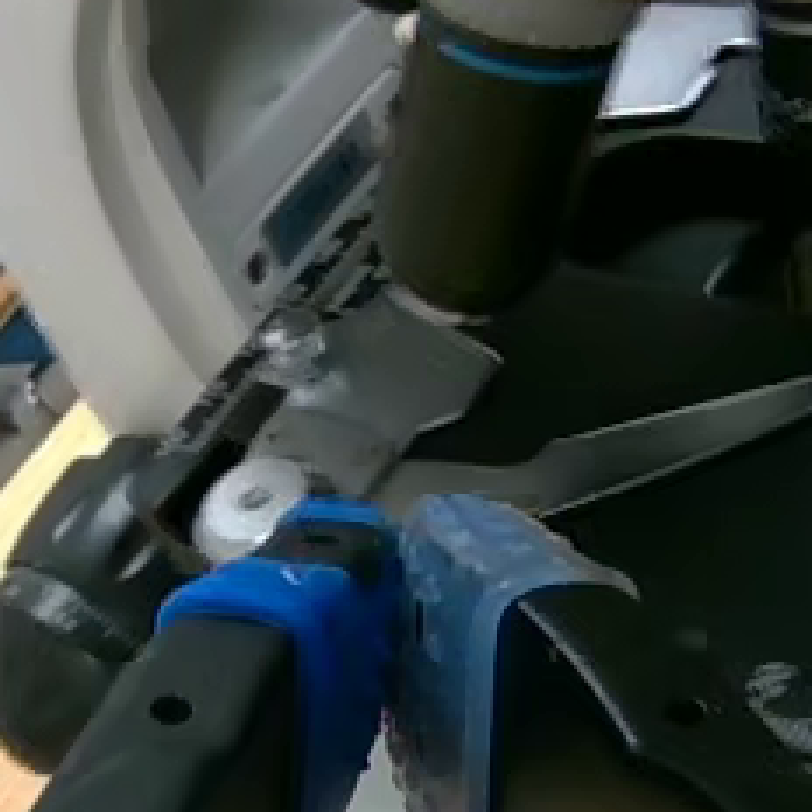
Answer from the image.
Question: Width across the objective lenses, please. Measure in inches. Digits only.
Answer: 0.8

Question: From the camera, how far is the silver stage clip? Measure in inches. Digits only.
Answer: 6.1

